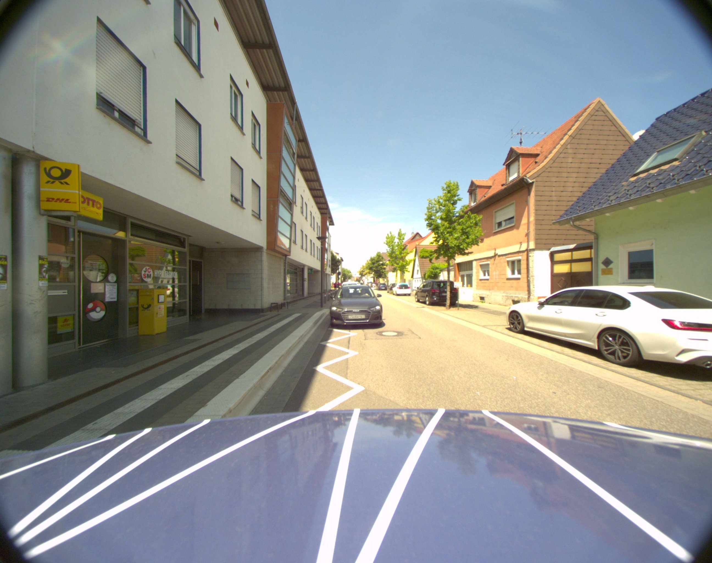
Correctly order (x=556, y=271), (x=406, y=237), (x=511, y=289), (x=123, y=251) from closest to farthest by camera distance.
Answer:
(x=123, y=251) → (x=556, y=271) → (x=511, y=289) → (x=406, y=237)

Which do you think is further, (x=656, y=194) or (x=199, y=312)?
(x=199, y=312)

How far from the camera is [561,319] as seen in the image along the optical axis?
5.83 m

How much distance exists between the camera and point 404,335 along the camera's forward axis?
786 cm

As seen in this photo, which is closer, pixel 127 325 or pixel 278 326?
pixel 127 325

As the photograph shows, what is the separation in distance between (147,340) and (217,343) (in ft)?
6.21

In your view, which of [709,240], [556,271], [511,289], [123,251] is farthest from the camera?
[511,289]

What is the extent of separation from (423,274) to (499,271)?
1722 centimetres

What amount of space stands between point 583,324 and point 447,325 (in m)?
5.03

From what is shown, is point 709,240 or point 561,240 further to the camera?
point 561,240

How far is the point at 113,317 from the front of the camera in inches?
237

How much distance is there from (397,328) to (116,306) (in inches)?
315

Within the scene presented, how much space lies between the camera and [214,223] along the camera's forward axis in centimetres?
741

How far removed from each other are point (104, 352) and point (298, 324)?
4.90 m

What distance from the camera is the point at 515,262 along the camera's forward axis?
574 inches

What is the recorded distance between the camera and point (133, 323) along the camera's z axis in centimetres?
645

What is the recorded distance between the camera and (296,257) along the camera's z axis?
17.9 metres

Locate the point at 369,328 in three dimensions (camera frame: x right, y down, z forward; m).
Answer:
(0.43, 1.62, 9.26)

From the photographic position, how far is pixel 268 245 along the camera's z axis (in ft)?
38.3

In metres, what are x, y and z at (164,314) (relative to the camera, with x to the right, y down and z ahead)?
(-5.41, 0.86, 7.00)

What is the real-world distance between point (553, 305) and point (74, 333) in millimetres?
10605

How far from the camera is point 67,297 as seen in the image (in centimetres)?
486

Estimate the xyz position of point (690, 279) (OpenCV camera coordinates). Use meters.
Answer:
(9.39, -0.13, 7.04)
